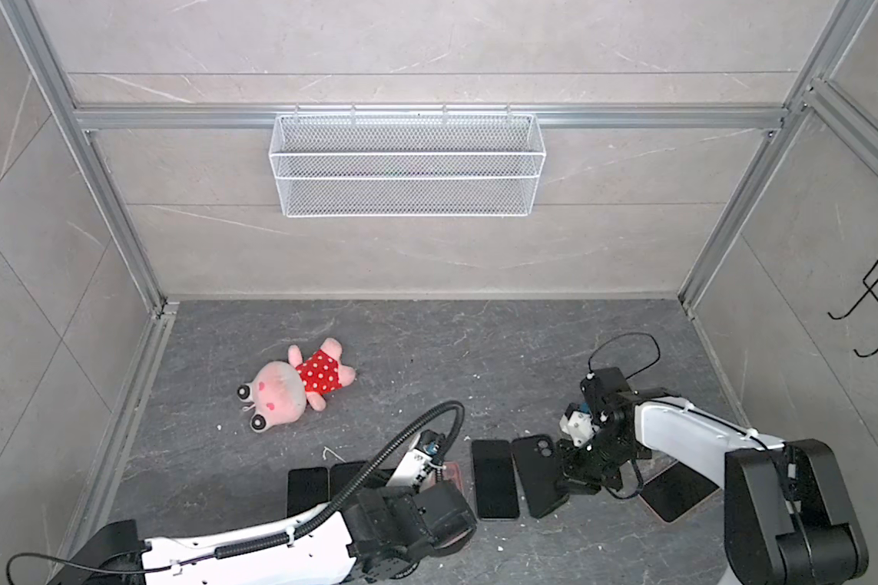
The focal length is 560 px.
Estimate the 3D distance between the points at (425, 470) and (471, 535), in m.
0.096
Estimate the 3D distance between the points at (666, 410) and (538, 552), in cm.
34.5
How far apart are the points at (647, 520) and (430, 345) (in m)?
0.505
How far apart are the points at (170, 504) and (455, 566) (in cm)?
47.6
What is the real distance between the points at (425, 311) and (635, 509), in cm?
56.2
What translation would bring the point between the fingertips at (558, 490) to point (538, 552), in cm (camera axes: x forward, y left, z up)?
-5.0, 4.6, -8.5
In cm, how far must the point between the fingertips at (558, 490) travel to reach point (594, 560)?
11.7
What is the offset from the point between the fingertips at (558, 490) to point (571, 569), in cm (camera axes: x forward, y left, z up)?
-6.4, -0.3, -10.6
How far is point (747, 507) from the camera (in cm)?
49.6
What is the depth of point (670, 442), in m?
0.643
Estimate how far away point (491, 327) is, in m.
1.186
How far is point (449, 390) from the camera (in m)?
1.083
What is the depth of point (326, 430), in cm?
102.0
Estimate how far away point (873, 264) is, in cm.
78.8
